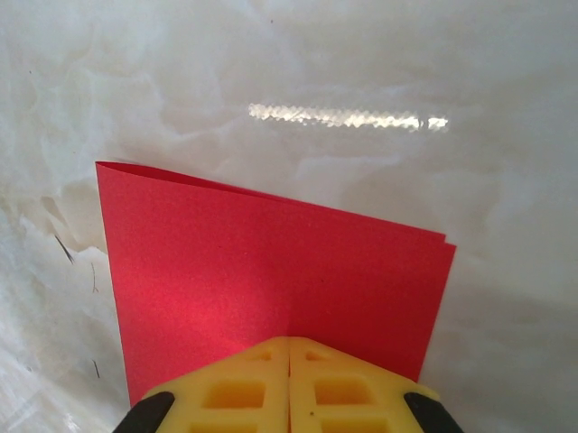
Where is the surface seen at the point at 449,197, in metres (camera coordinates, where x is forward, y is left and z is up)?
(0.063, -0.028, 0.004)

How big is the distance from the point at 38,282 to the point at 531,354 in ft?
0.58

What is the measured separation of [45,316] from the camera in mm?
159

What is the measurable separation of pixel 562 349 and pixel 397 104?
5.2 cm

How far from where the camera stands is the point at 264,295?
0.293 feet

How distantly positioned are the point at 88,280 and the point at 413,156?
12.2 centimetres

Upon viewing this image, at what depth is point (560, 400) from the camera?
0.07 metres

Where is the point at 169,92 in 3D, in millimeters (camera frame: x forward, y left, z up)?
(85, 29, 31)

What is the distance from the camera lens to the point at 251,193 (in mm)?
83

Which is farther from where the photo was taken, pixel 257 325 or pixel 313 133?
pixel 257 325

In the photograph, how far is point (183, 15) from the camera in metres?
0.08

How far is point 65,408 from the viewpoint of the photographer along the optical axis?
182 millimetres

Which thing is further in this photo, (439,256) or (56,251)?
(56,251)

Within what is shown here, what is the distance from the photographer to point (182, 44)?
79 millimetres

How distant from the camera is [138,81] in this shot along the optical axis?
0.09 m

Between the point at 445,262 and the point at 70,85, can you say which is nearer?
the point at 445,262

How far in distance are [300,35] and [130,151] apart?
0.06 meters

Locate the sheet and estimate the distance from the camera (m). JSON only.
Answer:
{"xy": [271, 262], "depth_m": 0.085}
